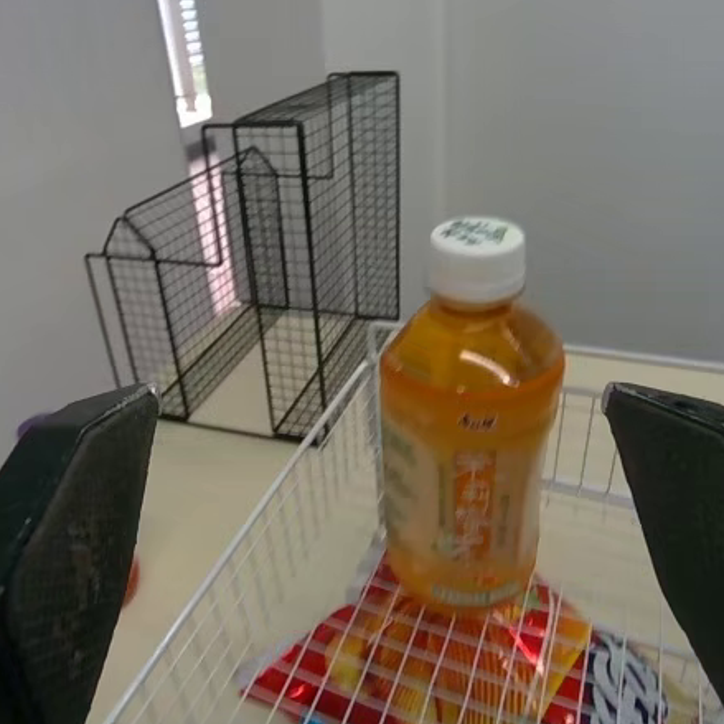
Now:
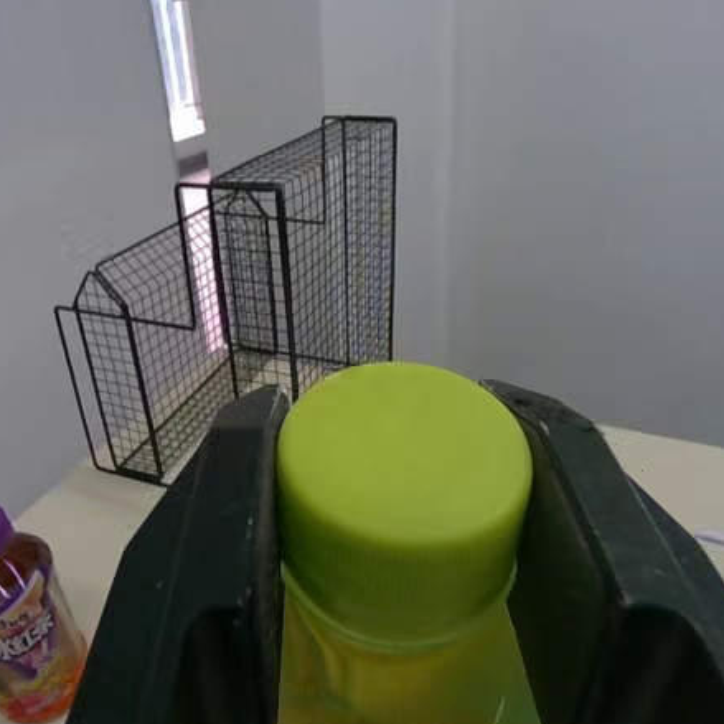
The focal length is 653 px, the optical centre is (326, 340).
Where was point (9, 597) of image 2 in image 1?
hidden
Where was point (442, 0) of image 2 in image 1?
out of view
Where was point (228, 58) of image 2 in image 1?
[231, 27]
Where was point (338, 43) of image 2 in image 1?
[337, 9]
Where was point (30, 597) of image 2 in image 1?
hidden
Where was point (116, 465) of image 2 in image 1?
hidden
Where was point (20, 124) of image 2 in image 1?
[40, 89]
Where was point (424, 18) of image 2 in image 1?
out of view
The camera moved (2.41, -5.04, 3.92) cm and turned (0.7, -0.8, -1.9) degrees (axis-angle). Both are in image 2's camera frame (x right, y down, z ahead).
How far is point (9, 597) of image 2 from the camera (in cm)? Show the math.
Match in image 1: hidden, so can't triangulate
Depth: about 37.4 cm
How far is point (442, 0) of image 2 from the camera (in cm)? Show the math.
Match in image 1: out of view, so can't triangulate
Depth: about 98.5 cm
